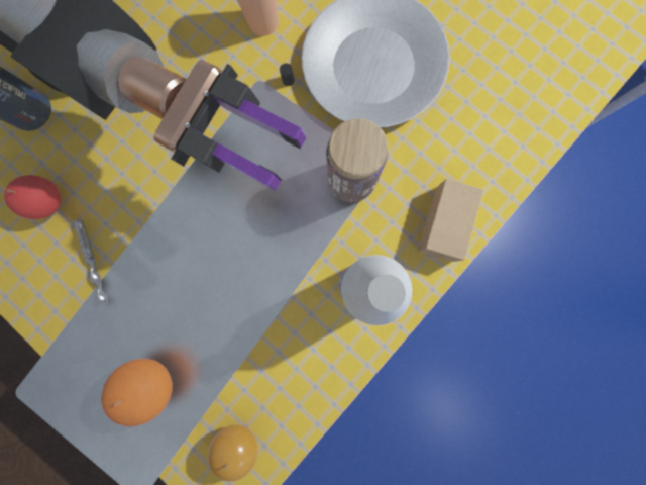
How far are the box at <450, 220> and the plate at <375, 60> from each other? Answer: It's about 27.2 cm.
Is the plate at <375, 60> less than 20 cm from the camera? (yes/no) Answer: No.
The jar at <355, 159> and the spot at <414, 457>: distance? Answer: The distance is about 115.4 cm.
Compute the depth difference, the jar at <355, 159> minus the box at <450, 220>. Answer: Close to -7.4 cm.
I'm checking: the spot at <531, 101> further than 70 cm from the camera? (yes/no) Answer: No.
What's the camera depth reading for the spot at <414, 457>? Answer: The spot at <414, 457> sits about 115.9 cm away.
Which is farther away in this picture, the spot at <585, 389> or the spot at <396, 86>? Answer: The spot at <585, 389>, I'd say.
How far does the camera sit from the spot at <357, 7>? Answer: The camera is 52.2 cm from the spot at <357, 7>.
